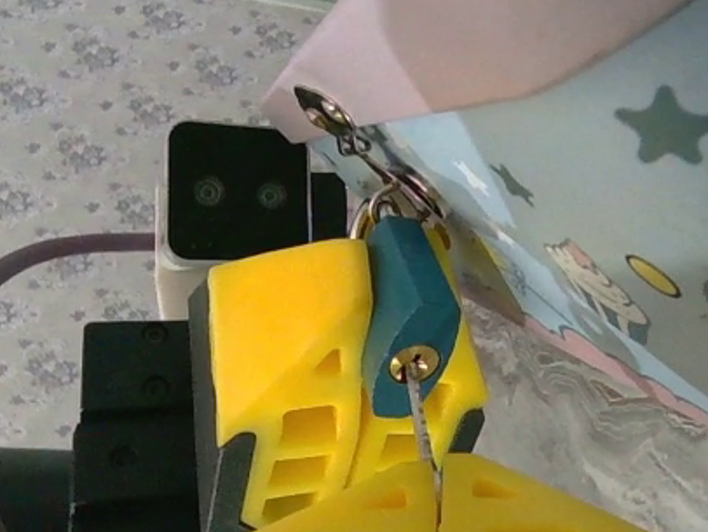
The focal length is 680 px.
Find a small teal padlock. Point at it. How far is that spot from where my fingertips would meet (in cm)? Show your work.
Where the fingertips would meet: pixel (438, 495), depth ≈ 9.4 cm
Small teal padlock: pixel (417, 311), depth ≈ 9.9 cm
Ahead = object depth − fingertip depth = 9.9 − 9.4 = 0.5 cm
Right of the fingertips ≈ -0.3 cm
Down from the fingertips ≈ -2.5 cm
Straight-line distance = √(ahead² + right² + down²) = √(0.5² + (-0.3)² + (-2.5)²) = 2.6 cm
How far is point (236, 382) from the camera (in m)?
0.11
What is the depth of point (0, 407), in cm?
65.7
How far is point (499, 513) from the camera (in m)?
0.07
